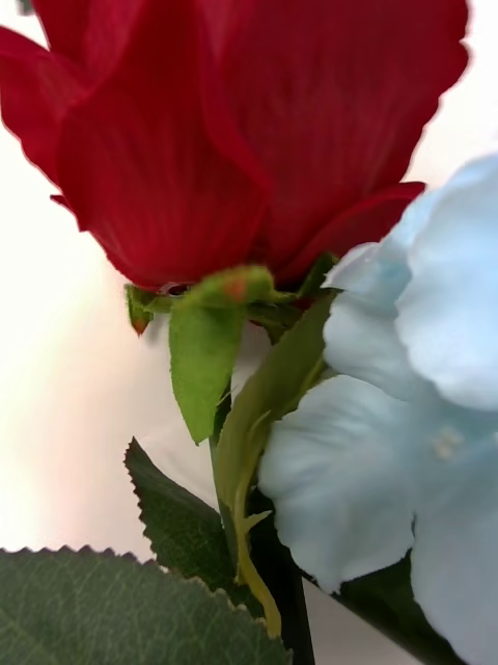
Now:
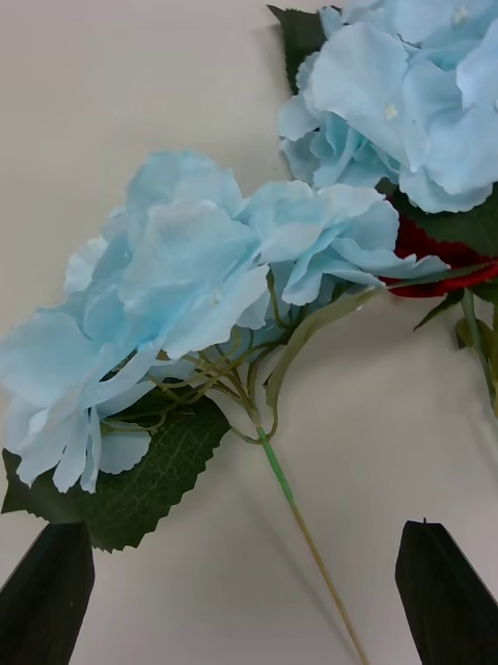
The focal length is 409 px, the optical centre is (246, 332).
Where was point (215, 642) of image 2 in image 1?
out of view
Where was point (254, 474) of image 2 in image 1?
out of view
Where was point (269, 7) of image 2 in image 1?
out of view
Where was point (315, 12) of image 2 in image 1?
out of view
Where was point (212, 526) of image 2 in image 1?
out of view
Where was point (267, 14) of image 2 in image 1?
out of view
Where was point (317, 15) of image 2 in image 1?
out of view
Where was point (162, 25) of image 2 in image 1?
out of view
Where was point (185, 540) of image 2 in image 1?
out of view
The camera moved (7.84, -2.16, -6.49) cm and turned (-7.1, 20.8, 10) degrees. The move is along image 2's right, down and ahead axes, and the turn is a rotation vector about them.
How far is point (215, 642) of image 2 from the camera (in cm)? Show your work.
In image 1: out of view, so can't triangulate
Depth ≈ 19.9 cm
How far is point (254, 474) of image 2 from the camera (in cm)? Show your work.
In image 1: out of view, so can't triangulate
Depth ≈ 21.0 cm
